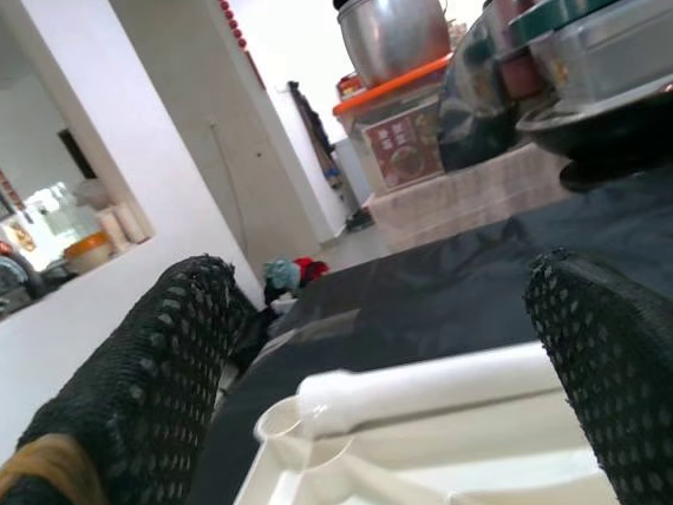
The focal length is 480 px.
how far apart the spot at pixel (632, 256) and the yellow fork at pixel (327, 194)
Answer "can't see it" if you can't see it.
can't see it

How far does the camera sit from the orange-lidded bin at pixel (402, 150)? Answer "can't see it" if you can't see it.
around 1.191m

